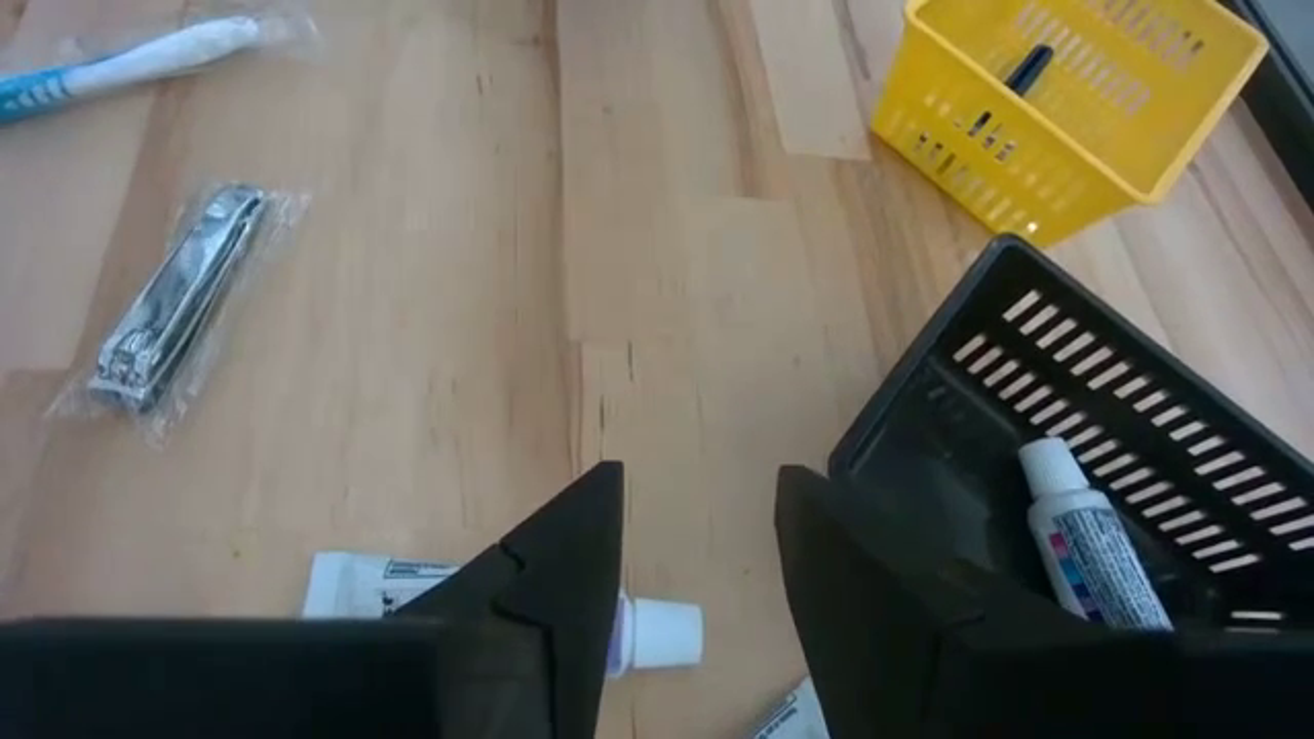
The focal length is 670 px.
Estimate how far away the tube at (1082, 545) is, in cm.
19.4
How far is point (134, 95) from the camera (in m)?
0.223
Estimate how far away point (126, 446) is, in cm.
17.8
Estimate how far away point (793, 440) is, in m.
0.222
